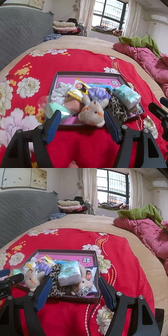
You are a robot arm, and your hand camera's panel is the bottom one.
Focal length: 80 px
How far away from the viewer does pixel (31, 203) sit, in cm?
about 74.3 cm

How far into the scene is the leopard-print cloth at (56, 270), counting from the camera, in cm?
about 22.2 cm

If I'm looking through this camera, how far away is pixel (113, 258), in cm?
about 35.5 cm

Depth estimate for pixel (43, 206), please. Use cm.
about 100.3 cm

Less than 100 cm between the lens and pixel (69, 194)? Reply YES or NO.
NO

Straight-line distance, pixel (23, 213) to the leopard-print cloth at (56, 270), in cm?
about 89.2 cm

